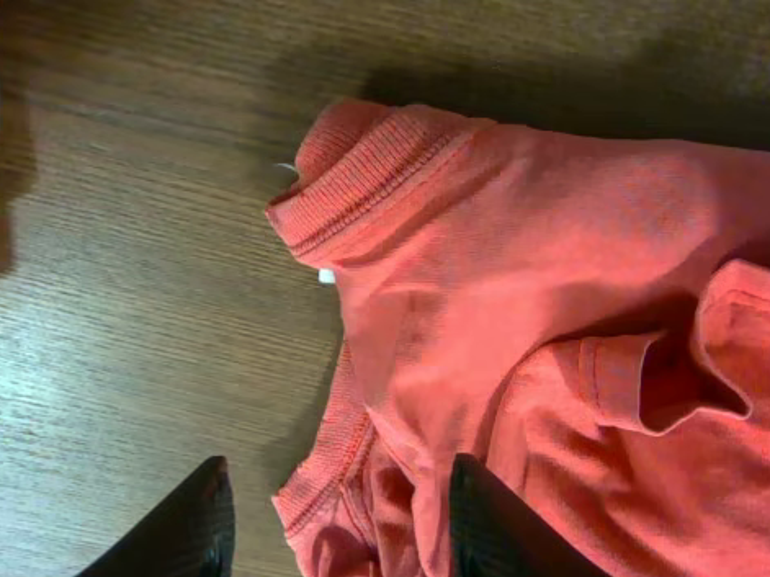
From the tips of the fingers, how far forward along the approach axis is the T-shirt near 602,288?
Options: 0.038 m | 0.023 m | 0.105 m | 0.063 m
0.063 m

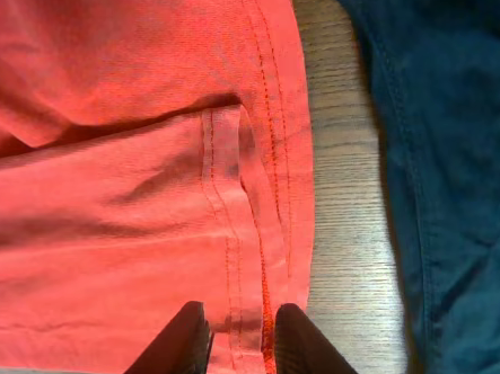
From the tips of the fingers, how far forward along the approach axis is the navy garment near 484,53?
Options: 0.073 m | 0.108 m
0.073 m

